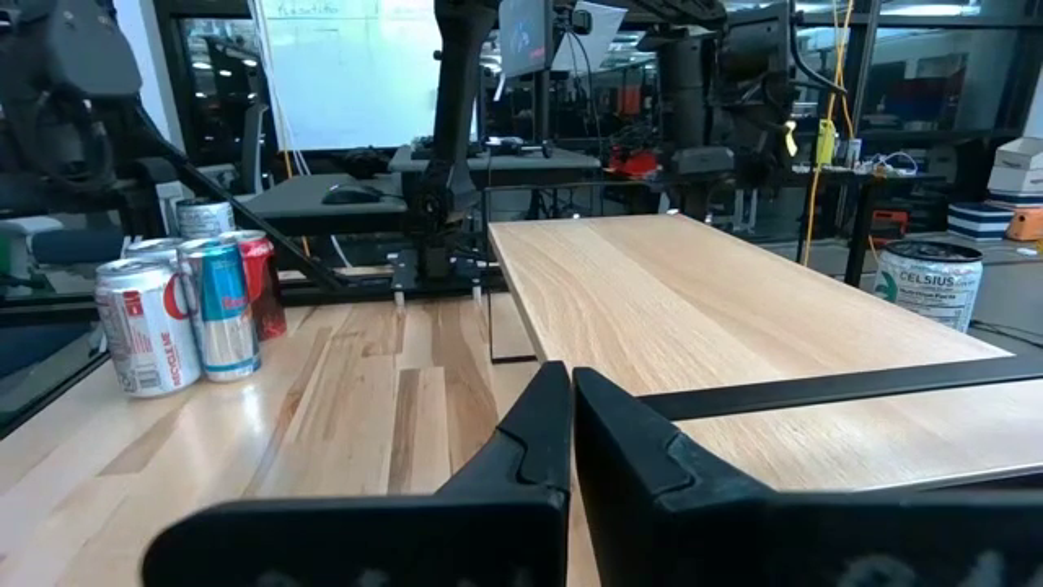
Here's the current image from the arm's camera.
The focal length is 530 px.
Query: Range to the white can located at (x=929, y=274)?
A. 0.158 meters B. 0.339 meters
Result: B
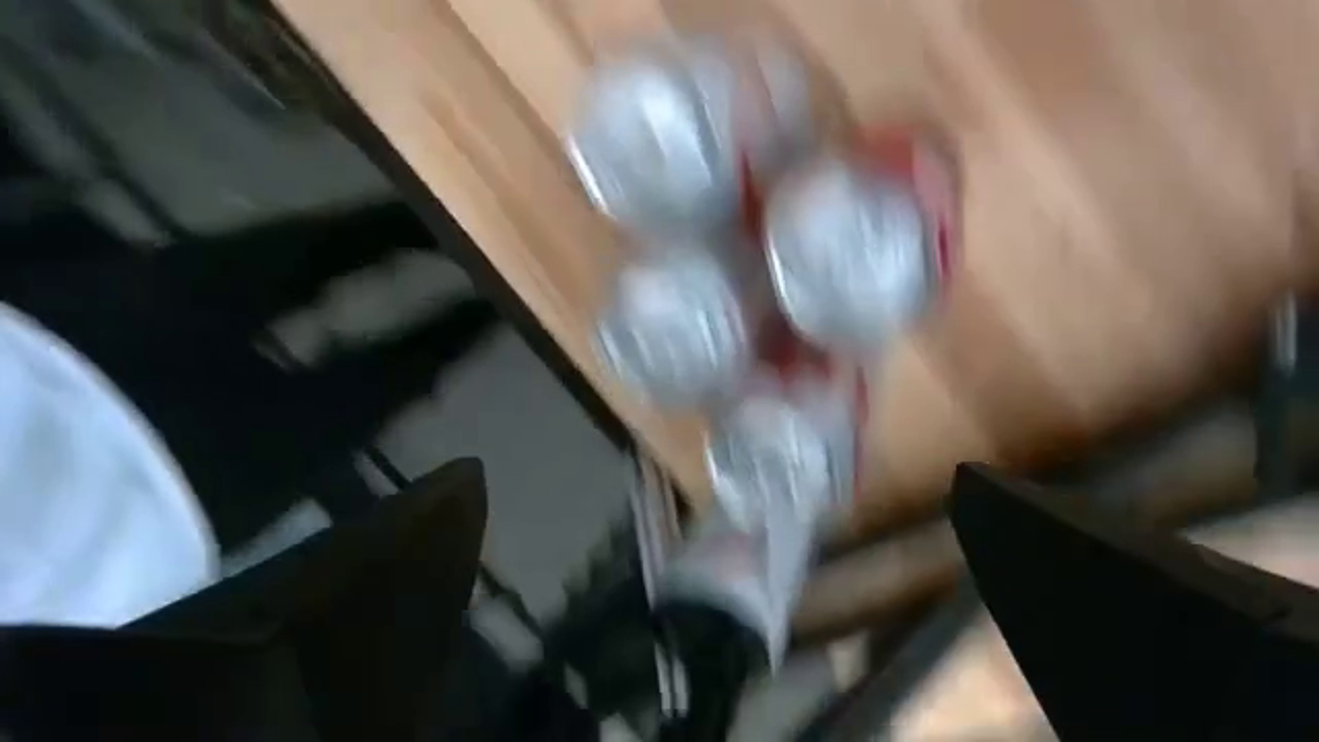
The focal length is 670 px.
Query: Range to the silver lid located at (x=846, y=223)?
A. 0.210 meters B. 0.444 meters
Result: A
